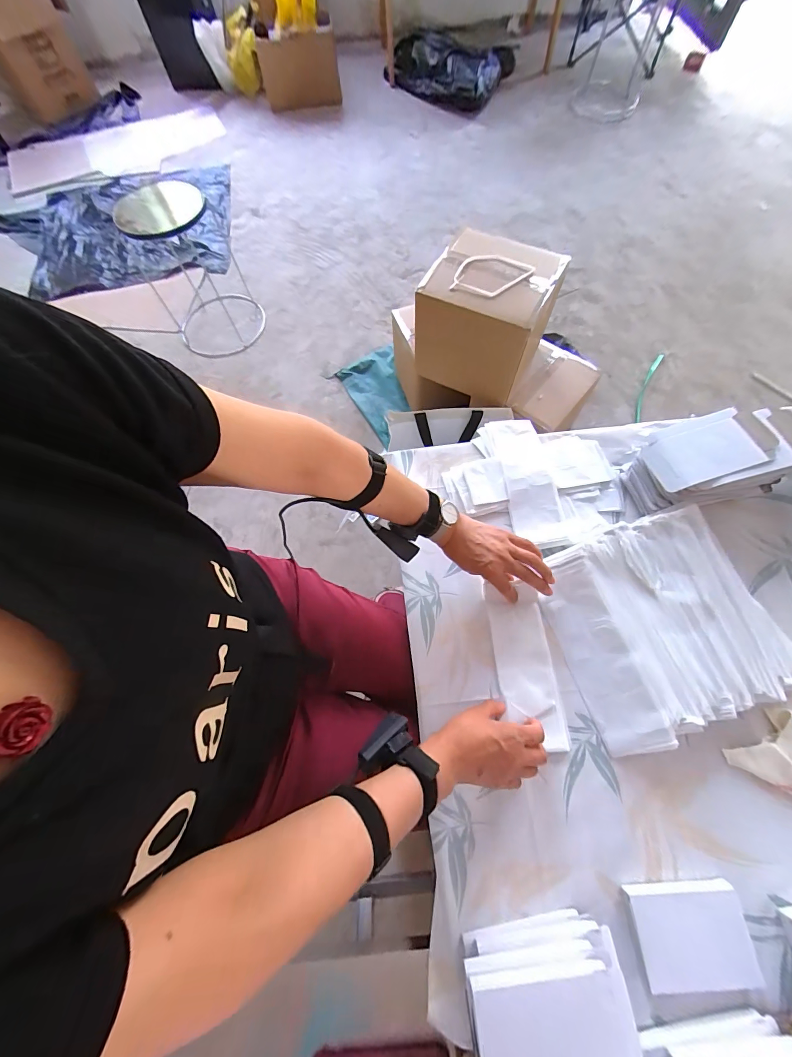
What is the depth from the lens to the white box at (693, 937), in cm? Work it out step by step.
Edges: (623, 885), (763, 987)
Actual size across the view ≈ 20.0 cm
Size in pixels = √((763 - 623)² + (987 - 885)²) = 173 px
Focal length ≈ 360 px
Depth = focal length · actual size / size in pixels = 360 · 20.0 / 173 = 41.6 cm
